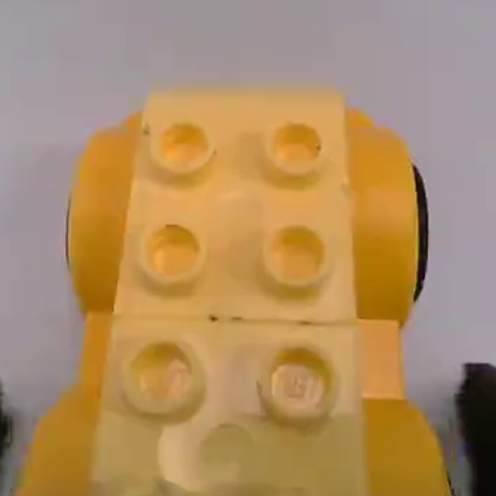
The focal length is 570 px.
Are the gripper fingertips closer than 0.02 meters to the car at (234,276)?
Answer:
No.
